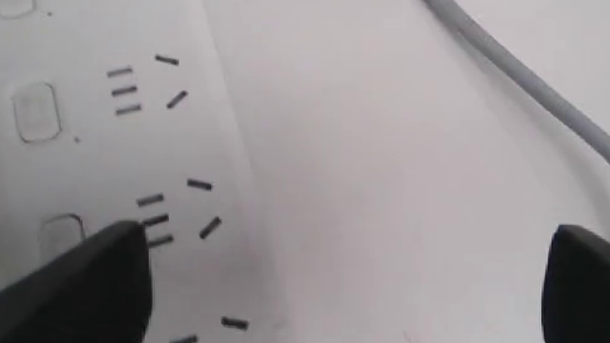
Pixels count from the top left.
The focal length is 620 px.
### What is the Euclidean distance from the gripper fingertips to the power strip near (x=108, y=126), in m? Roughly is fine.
around 0.11 metres

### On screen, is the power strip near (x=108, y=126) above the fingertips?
yes

